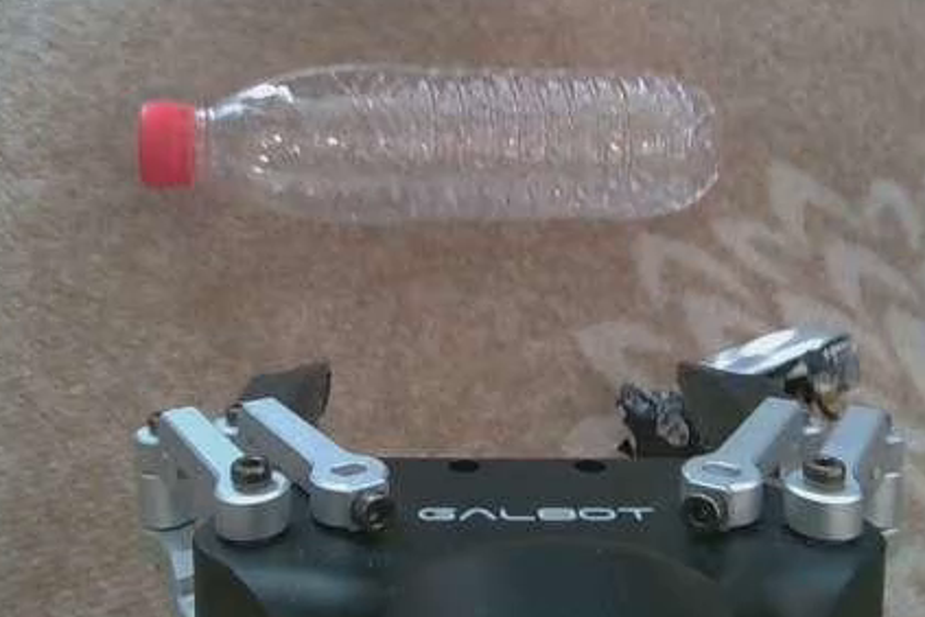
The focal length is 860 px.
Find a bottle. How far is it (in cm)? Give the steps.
Pixel: (431, 143)
Edges: (138, 144), (716, 144)
Size in the image = 716 - 138 = 578 px
Actual size ≈ 22.4 cm
Distance from the camera = focal length × actual size / size in the image = 860 × 22.4 / 578 = 33.3 cm
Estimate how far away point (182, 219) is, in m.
0.337
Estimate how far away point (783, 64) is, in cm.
48.4
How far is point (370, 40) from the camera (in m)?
0.428
